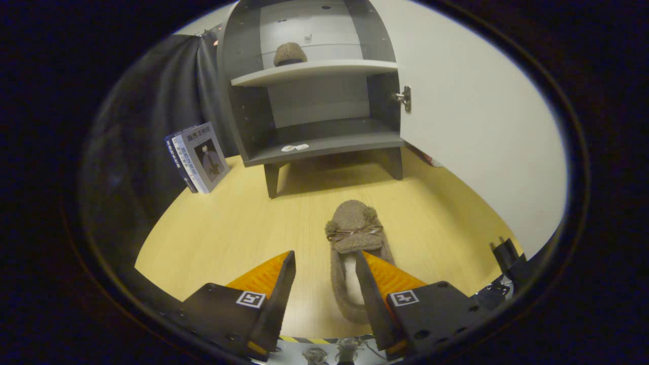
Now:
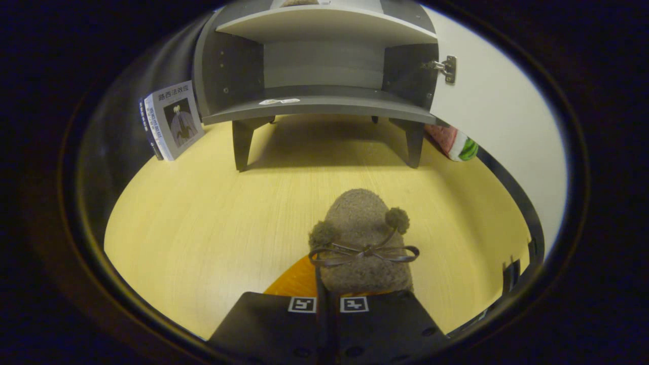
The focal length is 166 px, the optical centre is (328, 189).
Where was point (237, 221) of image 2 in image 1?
[278, 230]
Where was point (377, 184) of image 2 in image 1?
[370, 196]
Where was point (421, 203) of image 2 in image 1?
[404, 205]
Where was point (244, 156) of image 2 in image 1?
[275, 189]
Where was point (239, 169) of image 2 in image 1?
[271, 198]
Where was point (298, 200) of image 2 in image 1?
[318, 213]
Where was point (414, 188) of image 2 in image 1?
[399, 195]
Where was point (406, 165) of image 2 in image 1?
[393, 178]
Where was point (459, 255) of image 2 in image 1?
[437, 237]
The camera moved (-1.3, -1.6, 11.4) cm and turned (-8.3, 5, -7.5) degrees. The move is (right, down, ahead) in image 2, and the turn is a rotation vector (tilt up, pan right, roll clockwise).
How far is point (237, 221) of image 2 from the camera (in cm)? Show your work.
Same point in image 1: (278, 230)
Lens distortion: too large to triangulate
Estimated depth ≈ 18.7 cm
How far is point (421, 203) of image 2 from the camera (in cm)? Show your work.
Same point in image 1: (404, 205)
Lens distortion: too large to triangulate
Estimated depth ≈ 22.1 cm
